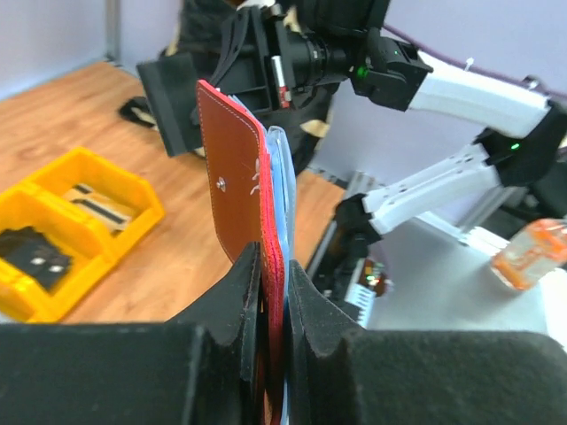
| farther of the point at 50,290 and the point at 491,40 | The point at 491,40 |
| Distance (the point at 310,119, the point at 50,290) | 56.0 centimeters |
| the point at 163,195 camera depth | 72.7 centimeters |
